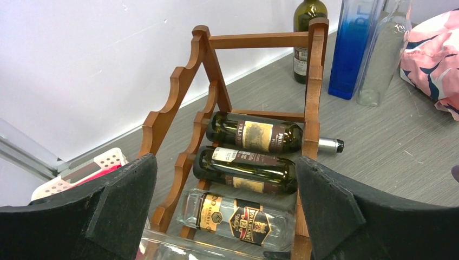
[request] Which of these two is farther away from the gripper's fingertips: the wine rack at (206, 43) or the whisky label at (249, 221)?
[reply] the wine rack
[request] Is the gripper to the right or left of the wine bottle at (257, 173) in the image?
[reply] left
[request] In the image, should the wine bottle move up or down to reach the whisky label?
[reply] down
